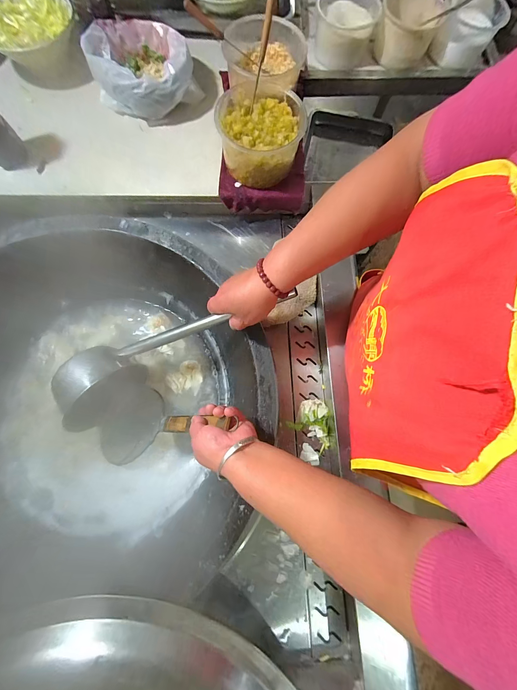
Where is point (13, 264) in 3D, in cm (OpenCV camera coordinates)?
(-45.4, -14.9, 50.4)

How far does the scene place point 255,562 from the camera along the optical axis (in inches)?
17.73

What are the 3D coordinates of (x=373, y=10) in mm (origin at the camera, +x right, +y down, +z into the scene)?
(257, -744, 587)

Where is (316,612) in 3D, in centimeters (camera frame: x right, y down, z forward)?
(9.0, 41.9, 43.0)

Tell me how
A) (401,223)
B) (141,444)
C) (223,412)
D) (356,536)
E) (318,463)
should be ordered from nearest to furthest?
(356,536), (401,223), (223,412), (318,463), (141,444)

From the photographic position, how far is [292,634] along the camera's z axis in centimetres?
41.8

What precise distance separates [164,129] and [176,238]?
259 mm

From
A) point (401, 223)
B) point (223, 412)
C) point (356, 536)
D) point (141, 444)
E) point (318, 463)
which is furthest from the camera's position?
point (141, 444)

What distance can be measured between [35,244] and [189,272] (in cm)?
28.3

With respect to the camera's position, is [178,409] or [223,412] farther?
[178,409]

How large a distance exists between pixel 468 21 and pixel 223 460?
101.1 centimetres

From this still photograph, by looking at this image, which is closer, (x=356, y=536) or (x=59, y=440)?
(x=356, y=536)

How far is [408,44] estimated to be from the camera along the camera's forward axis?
57.4cm

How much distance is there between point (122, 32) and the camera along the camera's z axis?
531 millimetres

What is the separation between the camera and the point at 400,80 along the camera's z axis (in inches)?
24.53

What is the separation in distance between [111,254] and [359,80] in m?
0.68

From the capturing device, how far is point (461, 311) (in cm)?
18.1

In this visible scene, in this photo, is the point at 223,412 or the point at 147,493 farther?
the point at 147,493

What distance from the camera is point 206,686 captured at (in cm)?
34.3

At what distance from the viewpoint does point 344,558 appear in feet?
0.87

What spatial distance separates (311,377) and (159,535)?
37.8 cm

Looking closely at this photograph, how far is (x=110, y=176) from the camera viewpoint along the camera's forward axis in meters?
0.54

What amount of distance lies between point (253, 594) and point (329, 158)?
139.1 centimetres
